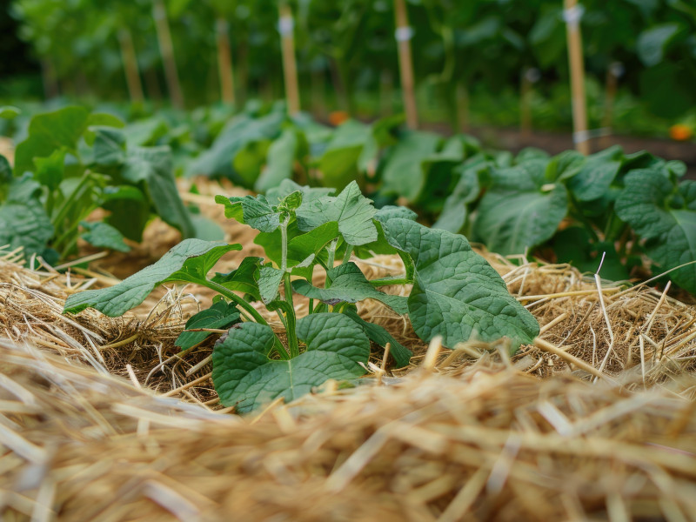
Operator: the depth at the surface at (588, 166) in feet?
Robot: Roughly 7.9 ft.
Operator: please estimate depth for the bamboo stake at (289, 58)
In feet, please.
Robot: Roughly 13.8 ft.
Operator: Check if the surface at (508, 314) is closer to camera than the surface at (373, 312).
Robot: Yes.
